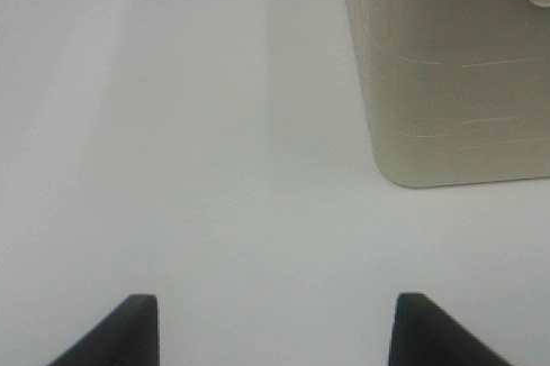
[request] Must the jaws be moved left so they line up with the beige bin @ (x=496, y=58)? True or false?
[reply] false
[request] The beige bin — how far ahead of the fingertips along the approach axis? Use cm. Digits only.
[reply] 20.5
